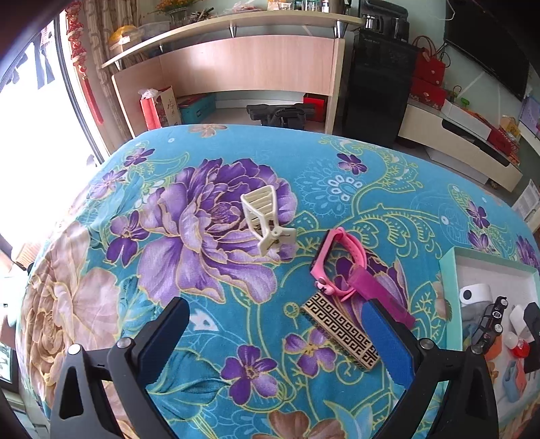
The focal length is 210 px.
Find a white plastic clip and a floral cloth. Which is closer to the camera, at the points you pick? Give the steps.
White plastic clip: at (259, 205), depth: about 17.0 cm
Floral cloth: at (156, 229), depth: about 20.8 cm
Compare the depths: 17.0 < 20.8
Closer to the camera: white plastic clip
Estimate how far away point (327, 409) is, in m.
0.11
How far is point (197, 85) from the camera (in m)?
1.08
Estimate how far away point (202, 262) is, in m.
0.19
